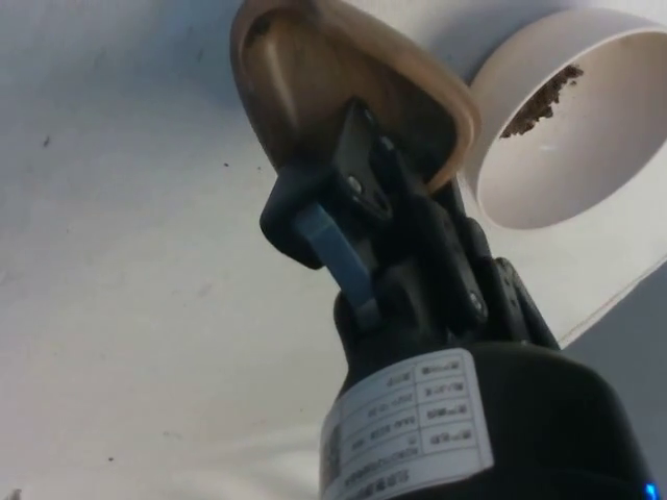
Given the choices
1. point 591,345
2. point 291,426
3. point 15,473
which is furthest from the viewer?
point 591,345

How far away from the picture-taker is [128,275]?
33.4 cm

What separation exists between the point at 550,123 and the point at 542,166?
24mm

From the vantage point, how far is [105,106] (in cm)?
26.0

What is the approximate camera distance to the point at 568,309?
22.54 inches

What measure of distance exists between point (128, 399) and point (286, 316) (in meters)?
0.116

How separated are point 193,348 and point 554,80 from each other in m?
0.264

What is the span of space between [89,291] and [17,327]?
0.042 metres

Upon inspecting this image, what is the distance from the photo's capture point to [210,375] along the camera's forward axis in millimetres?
433

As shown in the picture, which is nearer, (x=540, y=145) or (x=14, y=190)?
(x=14, y=190)

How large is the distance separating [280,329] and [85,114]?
0.676 ft

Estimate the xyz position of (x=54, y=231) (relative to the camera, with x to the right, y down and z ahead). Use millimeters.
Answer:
(-130, -14, 297)

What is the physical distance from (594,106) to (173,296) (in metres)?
0.256

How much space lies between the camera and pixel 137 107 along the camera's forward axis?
265mm

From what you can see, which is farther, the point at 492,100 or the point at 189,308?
the point at 189,308

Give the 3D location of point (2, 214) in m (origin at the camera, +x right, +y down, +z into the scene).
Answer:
(-0.145, -0.021, 0.279)

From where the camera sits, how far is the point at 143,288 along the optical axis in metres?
0.346

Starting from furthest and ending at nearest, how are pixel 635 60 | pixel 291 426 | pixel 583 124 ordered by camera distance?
1. pixel 291 426
2. pixel 583 124
3. pixel 635 60

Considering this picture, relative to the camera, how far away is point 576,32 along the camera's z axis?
0.870 ft

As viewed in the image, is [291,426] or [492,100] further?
[291,426]

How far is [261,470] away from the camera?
573 mm

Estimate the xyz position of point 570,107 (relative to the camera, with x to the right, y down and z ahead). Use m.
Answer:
(0.130, -0.085, 0.354)

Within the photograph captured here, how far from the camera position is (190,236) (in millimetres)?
331
